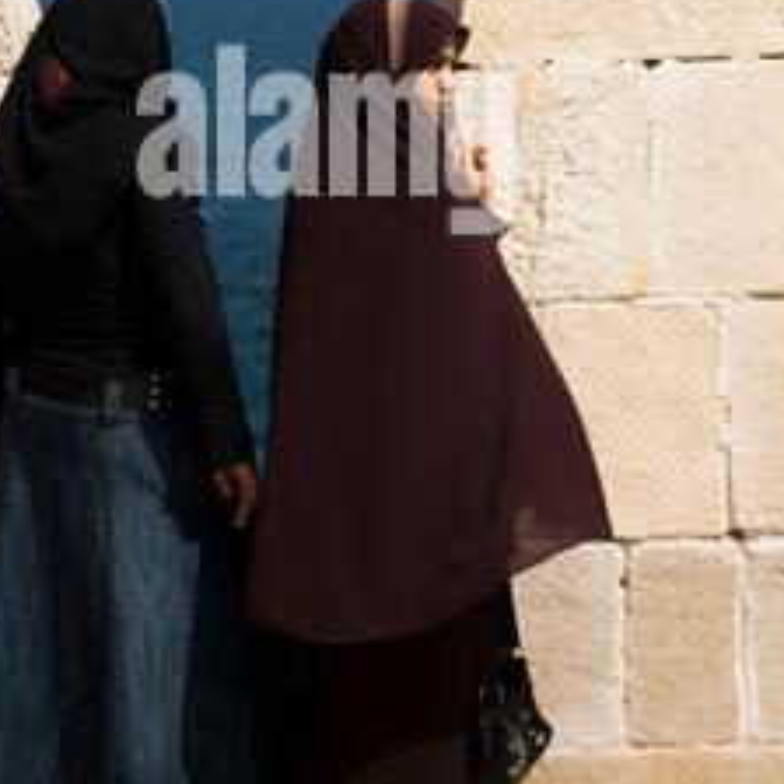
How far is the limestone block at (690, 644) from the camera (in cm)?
908.6
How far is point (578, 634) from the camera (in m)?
9.078
